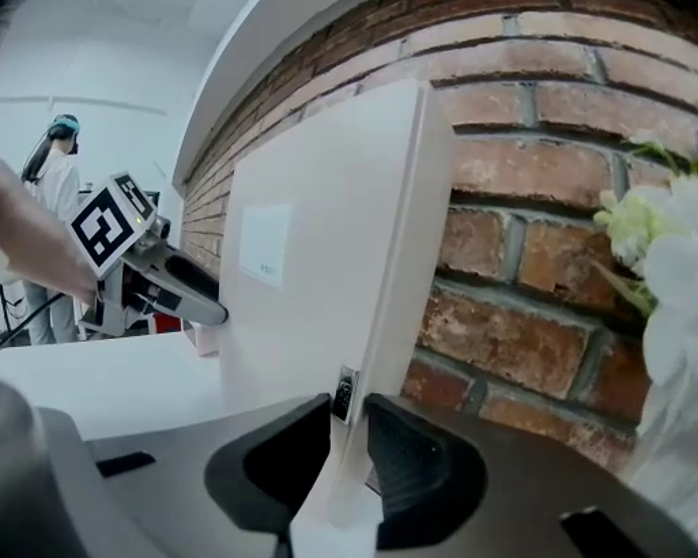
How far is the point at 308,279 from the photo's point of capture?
0.419 feet

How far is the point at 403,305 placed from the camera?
4.26 inches

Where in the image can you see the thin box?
[320, 257]

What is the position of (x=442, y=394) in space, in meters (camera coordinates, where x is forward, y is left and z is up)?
(0.137, -0.074, -0.089)

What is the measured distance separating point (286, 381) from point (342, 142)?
16.8 centimetres

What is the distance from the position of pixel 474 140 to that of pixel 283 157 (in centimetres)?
15.1

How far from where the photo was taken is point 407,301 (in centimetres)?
11.0

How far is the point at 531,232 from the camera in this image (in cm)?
10.7

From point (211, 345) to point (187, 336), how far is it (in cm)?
9.2

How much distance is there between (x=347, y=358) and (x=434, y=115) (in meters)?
0.154

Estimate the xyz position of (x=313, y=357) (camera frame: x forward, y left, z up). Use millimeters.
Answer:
(121, 22, -48)

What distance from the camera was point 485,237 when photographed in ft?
0.416

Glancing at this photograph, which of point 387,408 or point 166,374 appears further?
point 166,374

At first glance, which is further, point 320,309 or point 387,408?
point 320,309

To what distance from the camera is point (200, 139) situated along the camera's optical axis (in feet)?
2.495

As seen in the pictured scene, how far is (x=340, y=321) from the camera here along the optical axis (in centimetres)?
11.2

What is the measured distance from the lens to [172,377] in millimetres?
276

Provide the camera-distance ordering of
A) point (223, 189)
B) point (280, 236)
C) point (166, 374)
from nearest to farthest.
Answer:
point (280, 236)
point (166, 374)
point (223, 189)
